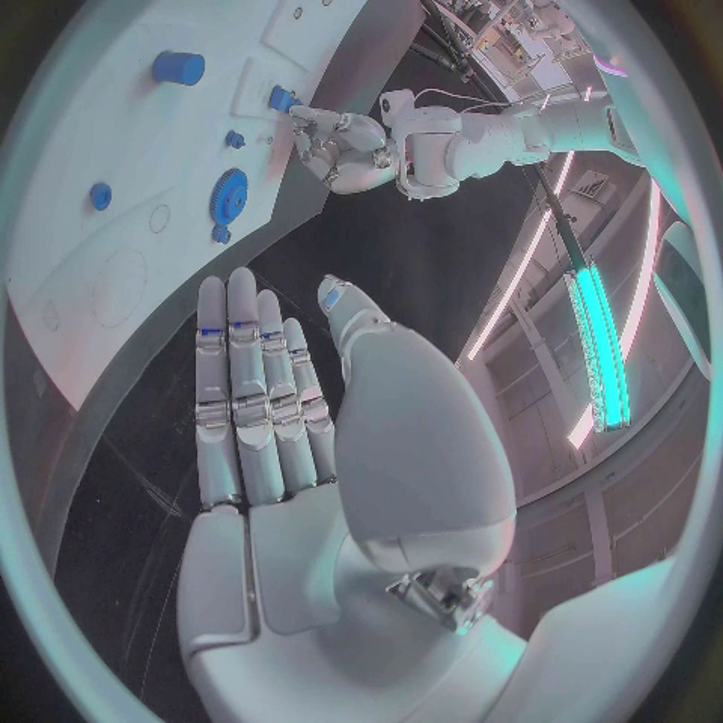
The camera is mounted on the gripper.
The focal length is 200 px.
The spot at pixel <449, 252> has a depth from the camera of 97 cm.
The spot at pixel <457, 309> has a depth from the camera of 108 cm.
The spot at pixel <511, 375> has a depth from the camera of 232 cm.
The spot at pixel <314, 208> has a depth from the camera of 59 cm.
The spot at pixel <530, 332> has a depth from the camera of 191 cm.
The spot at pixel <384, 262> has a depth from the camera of 97 cm.
